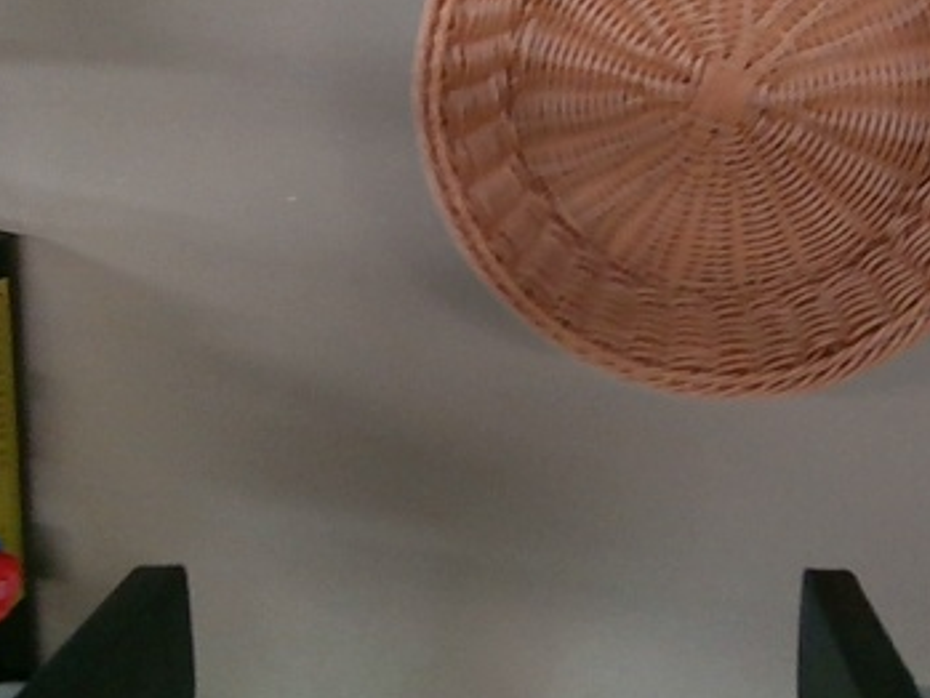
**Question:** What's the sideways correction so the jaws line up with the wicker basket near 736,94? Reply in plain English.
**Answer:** I'd say 93 mm to the right.

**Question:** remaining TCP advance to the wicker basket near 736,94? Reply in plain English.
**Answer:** Approx. 371 mm.

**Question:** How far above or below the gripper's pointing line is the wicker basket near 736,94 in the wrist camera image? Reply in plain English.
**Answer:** Just 72 mm up.

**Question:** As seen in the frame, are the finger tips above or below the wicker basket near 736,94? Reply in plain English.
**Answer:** In the frame, the finger tips are below the wicker basket near 736,94.

